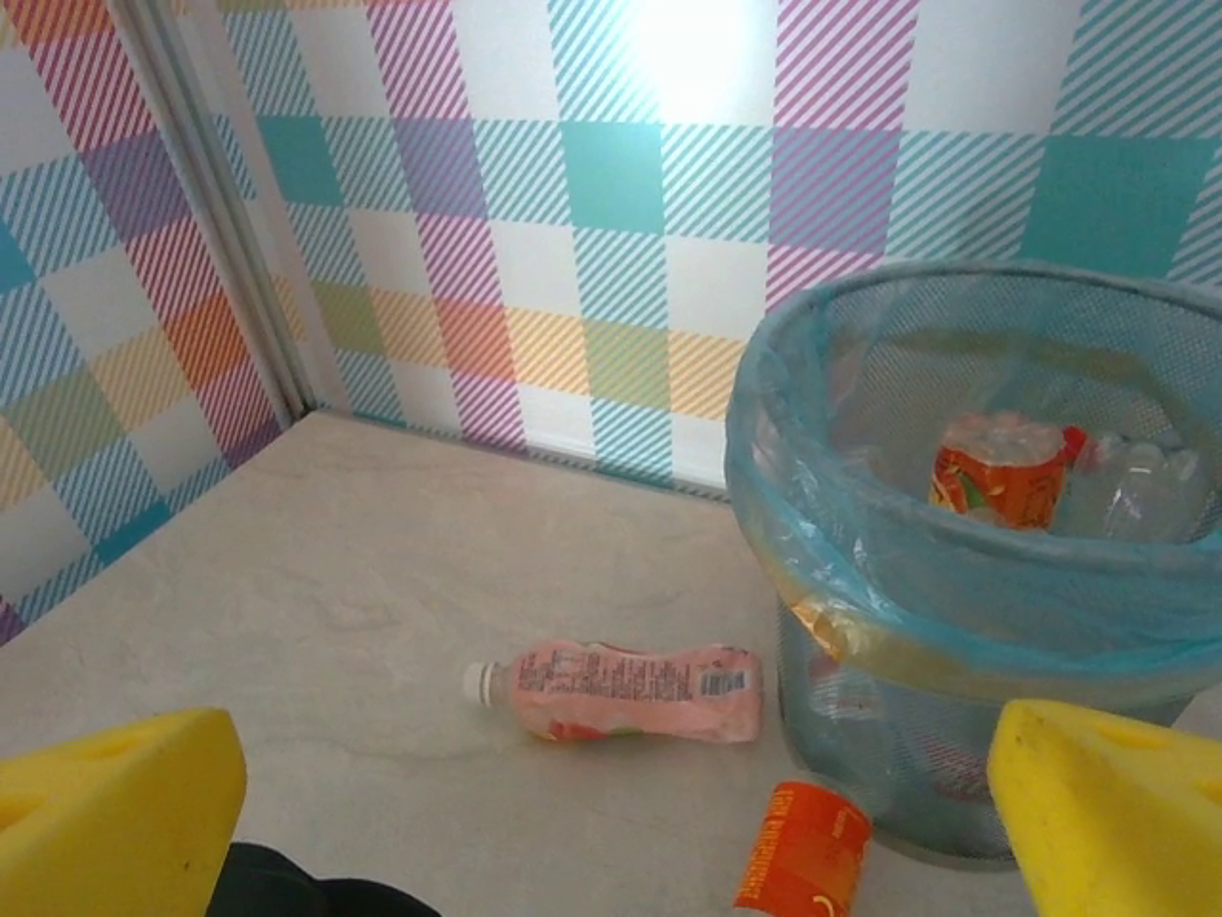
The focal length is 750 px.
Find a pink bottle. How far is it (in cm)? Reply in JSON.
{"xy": [619, 692], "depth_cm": 50.1}
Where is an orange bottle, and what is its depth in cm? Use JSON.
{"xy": [802, 854], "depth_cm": 40.4}
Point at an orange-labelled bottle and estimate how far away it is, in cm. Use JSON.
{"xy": [1005, 474], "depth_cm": 36.4}
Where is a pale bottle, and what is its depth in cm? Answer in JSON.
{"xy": [1135, 486], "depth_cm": 40.2}
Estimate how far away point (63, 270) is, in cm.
70.1
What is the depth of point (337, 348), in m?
0.895
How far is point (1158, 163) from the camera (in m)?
0.450
